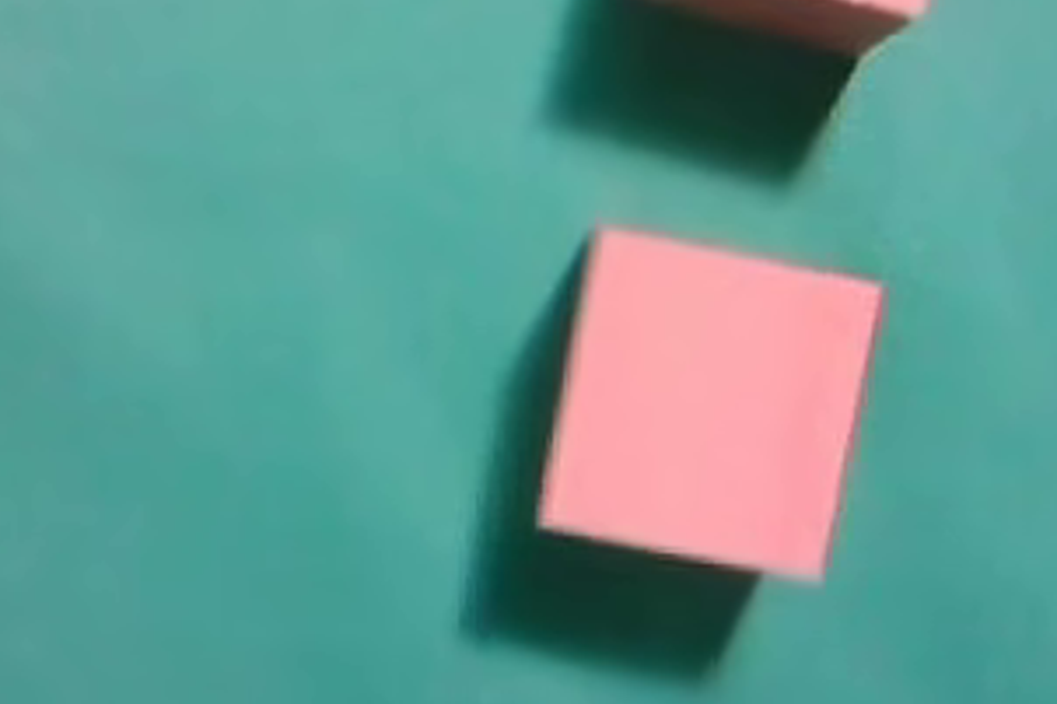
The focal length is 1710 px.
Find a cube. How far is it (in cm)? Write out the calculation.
Pixel: (708, 418)
Endpoints: (676, 554), (740, 256)
Size in the image = √((740 - 676)² + (554 - 256)²) = 305 px
True size ≈ 3.1 cm
Depth = focal length · true size / size in the image = 1710 · 3.1 / 305 = 17.4 cm
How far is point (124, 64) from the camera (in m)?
0.194
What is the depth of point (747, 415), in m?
0.174
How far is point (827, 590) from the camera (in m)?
0.201
